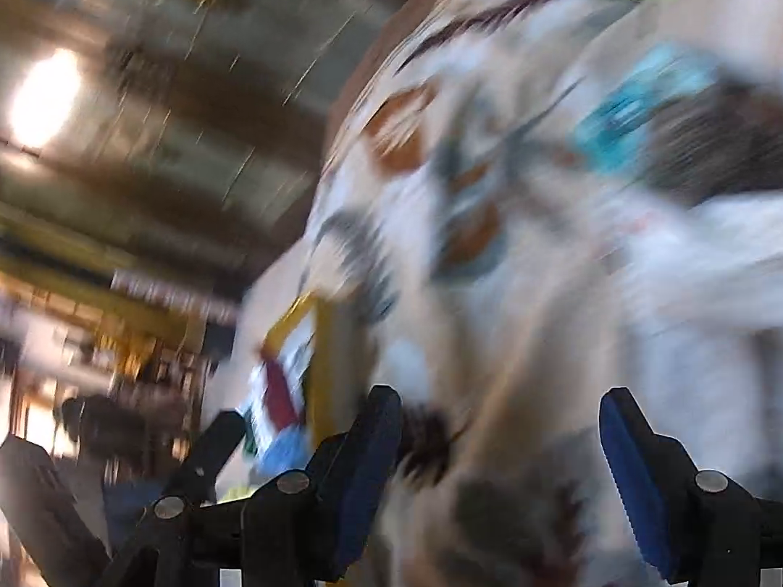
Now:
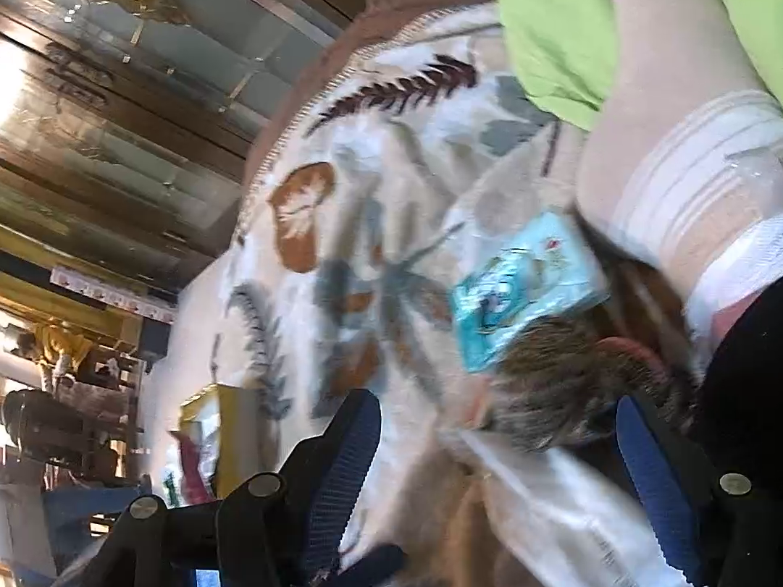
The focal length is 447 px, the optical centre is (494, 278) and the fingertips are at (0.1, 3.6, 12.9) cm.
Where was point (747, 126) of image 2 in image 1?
out of view
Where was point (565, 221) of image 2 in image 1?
[675, 47]
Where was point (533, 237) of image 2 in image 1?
[650, 63]
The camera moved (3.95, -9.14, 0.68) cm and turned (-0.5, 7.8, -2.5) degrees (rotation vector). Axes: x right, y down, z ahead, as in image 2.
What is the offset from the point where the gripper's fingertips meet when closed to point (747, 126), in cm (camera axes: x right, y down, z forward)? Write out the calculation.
In image 1: out of view, so can't triangulate
Estimated depth ≈ 12.4 cm
Right of the camera ≈ 8.3 cm
Down from the camera ≈ -5.0 cm
Offset = (right, down, depth) - fingertips = (8.3, -5.0, 12.4) - (0.1, 3.6, 12.9) = (8.2, -8.6, -0.5) cm
Between the fingers? no
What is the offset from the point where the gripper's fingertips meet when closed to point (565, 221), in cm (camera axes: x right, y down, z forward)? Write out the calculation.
In image 1: (675, 47)
Lens distortion: too large to triangulate
Estimated depth ≈ 19.9 cm
Right of the camera = (x - centre x) * depth / focal length = (565 - 494) * 19.9 / 447 = 3.2 cm
Down from the camera = (y - centre y) * depth / focal length = (221 - 278) * 19.9 / 447 = -2.5 cm
Offset = (right, down, depth) - fingertips = (3.2, -2.5, 19.9) - (0.1, 3.6, 12.9) = (3.1, -6.1, 7.0) cm
Between the fingers? no
